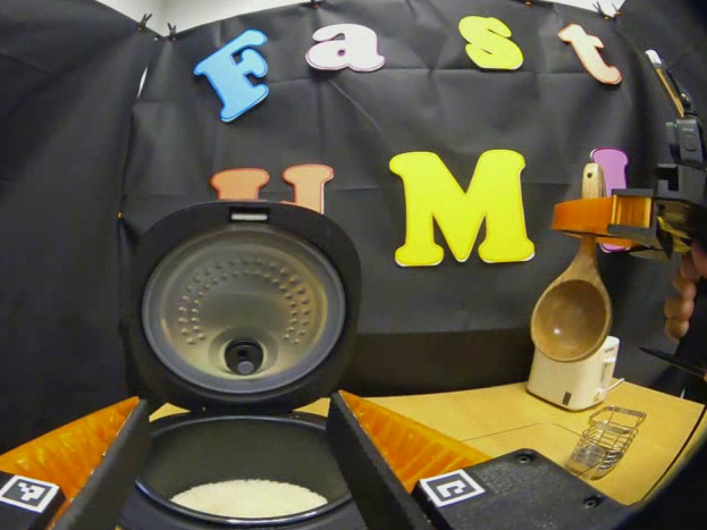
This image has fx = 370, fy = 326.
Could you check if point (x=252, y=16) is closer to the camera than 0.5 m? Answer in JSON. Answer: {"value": false}
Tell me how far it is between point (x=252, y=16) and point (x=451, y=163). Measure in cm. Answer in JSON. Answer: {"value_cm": 87.5}
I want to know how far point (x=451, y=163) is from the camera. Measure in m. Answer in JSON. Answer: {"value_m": 0.801}
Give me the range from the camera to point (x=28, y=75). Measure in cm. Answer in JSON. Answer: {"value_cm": 49.8}
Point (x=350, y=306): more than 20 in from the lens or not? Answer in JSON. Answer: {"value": false}
